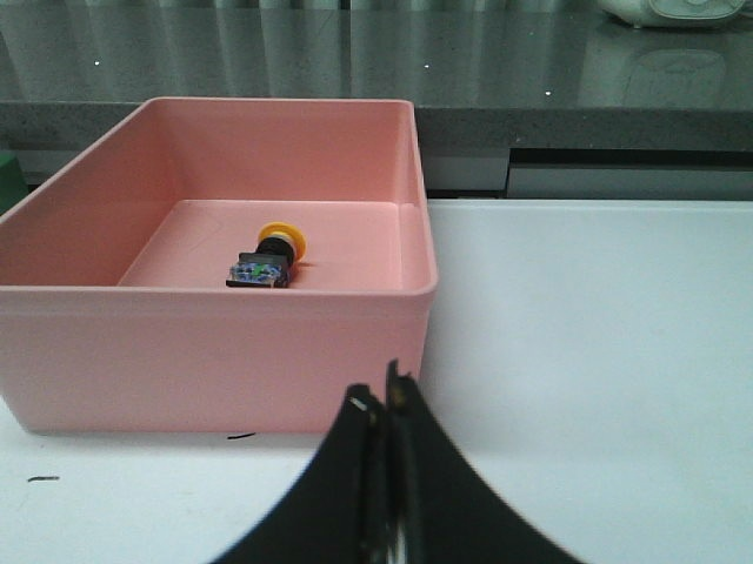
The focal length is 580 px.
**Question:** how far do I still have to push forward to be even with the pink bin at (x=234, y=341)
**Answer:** 154 mm

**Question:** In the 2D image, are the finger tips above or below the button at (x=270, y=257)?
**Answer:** below

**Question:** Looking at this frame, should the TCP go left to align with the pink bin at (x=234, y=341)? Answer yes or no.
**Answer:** yes

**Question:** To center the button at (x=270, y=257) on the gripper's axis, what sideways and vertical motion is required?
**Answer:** left by 80 mm and down by 70 mm

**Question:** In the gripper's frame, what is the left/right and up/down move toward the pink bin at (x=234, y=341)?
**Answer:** left by 71 mm and down by 62 mm

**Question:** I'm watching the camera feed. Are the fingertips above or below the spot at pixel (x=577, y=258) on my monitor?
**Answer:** below

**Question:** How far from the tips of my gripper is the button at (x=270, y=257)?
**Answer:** 316 mm

